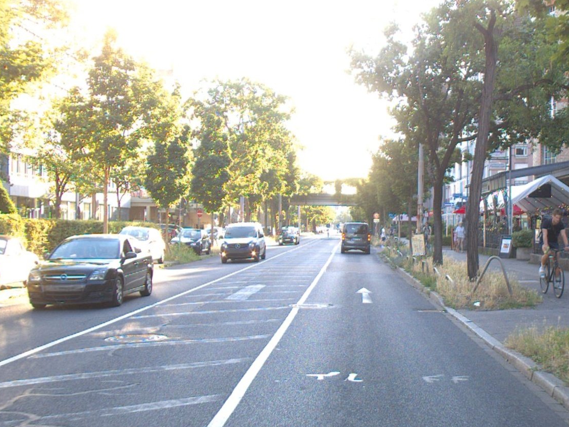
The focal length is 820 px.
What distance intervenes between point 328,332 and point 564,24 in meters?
5.41

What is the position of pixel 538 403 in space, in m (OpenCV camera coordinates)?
(2.26, 1.62, 7.15)

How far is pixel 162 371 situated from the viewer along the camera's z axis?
345 inches

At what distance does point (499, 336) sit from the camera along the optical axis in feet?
39.2

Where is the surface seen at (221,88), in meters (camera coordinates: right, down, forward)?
(-5.35, -10.25, 71.86)

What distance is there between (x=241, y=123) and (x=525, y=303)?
195 ft

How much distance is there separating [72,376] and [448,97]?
78.2ft

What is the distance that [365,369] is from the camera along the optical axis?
29.5 feet

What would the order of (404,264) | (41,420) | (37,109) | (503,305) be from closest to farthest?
(41,420) → (503,305) → (404,264) → (37,109)

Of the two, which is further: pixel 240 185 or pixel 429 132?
pixel 240 185

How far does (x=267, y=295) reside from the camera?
19559 millimetres

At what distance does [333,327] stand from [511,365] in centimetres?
408

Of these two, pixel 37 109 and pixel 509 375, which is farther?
pixel 37 109

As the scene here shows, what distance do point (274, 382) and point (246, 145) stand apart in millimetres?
61948

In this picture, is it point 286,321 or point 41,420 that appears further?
point 286,321

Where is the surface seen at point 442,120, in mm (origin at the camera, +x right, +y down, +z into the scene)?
(5760, -3247, 29649)

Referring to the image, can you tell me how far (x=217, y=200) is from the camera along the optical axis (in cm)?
5357

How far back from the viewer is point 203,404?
7.17 m

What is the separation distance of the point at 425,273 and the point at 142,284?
34.7ft

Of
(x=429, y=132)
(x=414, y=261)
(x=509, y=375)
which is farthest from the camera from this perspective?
(x=414, y=261)

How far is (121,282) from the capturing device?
17295 millimetres

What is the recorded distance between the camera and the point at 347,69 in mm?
29074

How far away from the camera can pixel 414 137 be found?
3122cm
